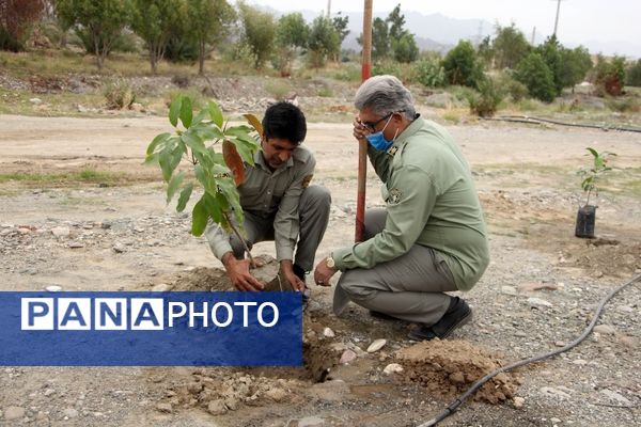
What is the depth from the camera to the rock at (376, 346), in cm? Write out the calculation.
Opposite edges: (367, 352), (385, 339)
Actual size across the view: about 10.8 cm
Size in the image = sqrt((385 - 367)^2 + (352 - 339)^2) = 22 px
Focal length: about 660 px
Depth = focal length * actual size / size in the image = 660 * 10.8 / 22 = 324.0 cm
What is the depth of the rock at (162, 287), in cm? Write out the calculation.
Opposite edges: (152, 287), (170, 287)
Actual size across the view: about 10.4 cm
Size in the image = 170 - 152 = 18 px
Depth = focal length * actual size / size in the image = 660 * 10.4 / 18 = 381.3 cm
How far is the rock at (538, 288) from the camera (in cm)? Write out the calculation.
Opposite edges: (518, 288), (558, 286)
Actual size across the view: about 24.8 cm
Size in the image = sqrt((558 - 518)^2 + (288 - 286)^2) = 40 px
Depth = focal length * actual size / size in the image = 660 * 24.8 / 40 = 409.2 cm
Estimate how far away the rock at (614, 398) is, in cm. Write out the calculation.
Opposite edges: (601, 393), (632, 402)
Actual size across the view: about 13.6 cm
Size in the image = sqrt((632 - 601)^2 + (402 - 393)^2) = 32 px
Depth = focal length * actual size / size in the image = 660 * 13.6 / 32 = 280.5 cm
